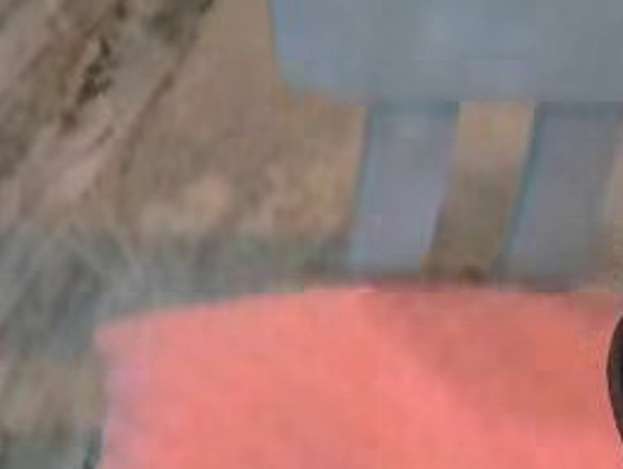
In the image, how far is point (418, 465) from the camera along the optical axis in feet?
1.501

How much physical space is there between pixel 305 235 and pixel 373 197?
47.9 centimetres

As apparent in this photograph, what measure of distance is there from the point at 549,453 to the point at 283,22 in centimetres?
23.3

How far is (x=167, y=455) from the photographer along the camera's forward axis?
18.58 inches

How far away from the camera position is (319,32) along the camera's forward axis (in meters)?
0.449

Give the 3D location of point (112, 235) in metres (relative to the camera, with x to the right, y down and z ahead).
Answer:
(-0.201, 0.002, 0.978)

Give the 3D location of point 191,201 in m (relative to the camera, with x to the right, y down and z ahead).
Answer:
(-0.125, -0.033, 1.018)

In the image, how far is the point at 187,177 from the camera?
3.405ft

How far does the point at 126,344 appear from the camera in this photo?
54.7cm

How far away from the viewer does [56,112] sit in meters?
1.072

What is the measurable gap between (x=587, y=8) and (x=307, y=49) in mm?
127

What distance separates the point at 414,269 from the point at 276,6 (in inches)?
7.27

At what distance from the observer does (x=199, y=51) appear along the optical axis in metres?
1.159

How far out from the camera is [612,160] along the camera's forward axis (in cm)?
53.7

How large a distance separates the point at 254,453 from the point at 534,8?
0.793ft

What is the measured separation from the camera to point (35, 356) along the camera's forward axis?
885 millimetres

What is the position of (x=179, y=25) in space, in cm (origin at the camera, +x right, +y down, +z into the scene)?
(-16.0, -25.1, 118.2)
